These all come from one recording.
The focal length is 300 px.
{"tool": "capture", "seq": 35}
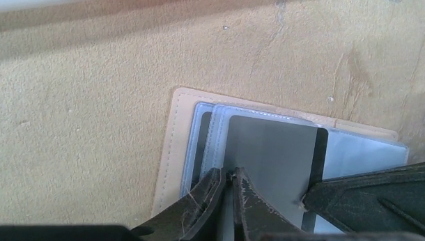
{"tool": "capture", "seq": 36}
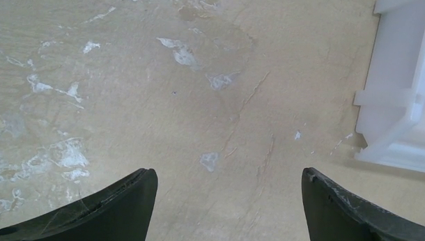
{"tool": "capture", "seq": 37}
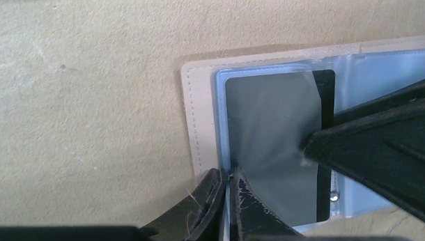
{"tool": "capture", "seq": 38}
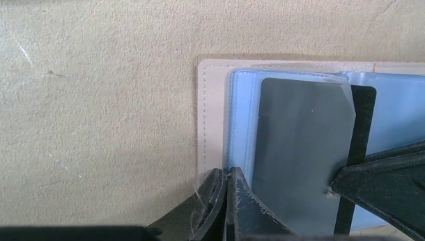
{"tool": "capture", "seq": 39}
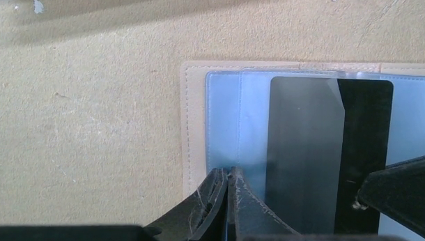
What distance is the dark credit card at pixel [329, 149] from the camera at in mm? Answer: 147
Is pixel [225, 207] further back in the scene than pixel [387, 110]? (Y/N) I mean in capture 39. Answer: N.
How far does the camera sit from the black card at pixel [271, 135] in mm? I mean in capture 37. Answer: 151
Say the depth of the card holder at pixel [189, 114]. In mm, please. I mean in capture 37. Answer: 147
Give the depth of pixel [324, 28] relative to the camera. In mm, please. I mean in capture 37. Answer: 156
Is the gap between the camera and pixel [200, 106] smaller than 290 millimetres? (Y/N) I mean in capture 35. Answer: Y.
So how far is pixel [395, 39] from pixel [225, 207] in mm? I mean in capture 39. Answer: 127
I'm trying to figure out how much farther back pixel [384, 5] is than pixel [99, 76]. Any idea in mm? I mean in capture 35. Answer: 46
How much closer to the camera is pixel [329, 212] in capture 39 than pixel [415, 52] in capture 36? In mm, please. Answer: 64
